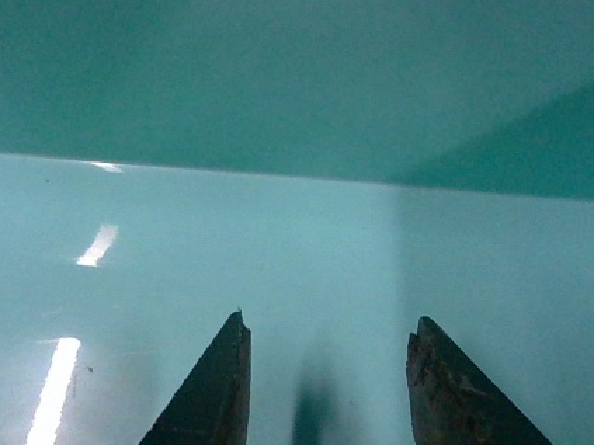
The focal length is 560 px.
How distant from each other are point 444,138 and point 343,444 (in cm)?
7.0

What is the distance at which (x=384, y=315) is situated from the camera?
131 mm

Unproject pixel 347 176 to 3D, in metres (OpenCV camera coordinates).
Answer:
(0.013, -0.012, 0.145)

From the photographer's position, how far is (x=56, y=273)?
0.136 meters

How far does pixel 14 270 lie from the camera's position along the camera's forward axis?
136 millimetres

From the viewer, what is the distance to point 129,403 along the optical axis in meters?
0.122

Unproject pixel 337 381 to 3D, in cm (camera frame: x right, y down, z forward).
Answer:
(0.9, 3.5, 12.4)

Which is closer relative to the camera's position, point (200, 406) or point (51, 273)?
point (200, 406)

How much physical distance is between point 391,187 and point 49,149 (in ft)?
0.297

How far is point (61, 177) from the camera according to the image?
14.7 centimetres

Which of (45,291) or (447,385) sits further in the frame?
(45,291)

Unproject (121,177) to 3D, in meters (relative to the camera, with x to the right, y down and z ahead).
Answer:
(-0.047, -0.012, 0.147)

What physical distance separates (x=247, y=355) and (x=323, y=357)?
0.037 m

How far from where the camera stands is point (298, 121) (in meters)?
0.128

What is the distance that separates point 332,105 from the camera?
123mm

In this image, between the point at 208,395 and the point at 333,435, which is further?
the point at 333,435

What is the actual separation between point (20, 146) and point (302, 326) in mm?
89

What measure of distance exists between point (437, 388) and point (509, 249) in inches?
2.50

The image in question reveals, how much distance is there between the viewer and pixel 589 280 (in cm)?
13.6

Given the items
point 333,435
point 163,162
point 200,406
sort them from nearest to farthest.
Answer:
1. point 200,406
2. point 333,435
3. point 163,162

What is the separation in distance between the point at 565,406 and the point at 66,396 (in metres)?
0.107

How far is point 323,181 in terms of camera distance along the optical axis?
0.147m

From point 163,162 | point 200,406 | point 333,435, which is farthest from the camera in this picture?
point 163,162
